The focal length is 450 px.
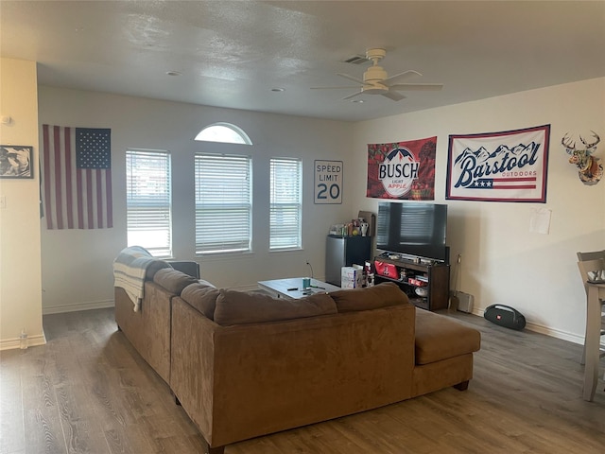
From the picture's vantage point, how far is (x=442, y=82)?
15.1 feet

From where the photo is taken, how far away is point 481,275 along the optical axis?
551cm

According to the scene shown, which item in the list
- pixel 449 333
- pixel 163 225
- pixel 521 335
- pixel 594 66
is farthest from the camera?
pixel 163 225

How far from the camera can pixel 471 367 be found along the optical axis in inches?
136

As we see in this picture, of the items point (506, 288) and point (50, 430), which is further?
point (506, 288)

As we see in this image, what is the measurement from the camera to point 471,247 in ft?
18.4

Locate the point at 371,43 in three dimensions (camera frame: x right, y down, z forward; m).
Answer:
(0.53, -1.40, 3.44)

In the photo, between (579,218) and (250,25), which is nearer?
(250,25)

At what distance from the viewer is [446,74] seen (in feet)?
14.0

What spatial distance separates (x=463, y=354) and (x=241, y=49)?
295 cm

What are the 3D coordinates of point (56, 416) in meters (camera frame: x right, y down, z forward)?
(-1.59, 1.23, 2.92)

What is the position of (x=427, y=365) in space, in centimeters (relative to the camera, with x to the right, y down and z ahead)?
(90, 99, 323)

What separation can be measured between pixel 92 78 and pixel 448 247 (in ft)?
15.0

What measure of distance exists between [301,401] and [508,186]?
3.70 meters

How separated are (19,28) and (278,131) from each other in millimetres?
3898

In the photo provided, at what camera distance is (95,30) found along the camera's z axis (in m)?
3.28

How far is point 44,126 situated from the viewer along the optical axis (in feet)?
17.0

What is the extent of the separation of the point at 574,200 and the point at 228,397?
395cm

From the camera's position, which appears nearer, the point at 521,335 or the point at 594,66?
the point at 594,66

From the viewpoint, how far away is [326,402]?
282 cm

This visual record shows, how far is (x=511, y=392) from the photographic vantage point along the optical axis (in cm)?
339

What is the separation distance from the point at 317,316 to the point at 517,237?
10.9 feet

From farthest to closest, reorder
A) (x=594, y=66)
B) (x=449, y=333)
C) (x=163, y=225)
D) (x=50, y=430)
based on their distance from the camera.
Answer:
(x=163, y=225), (x=594, y=66), (x=449, y=333), (x=50, y=430)
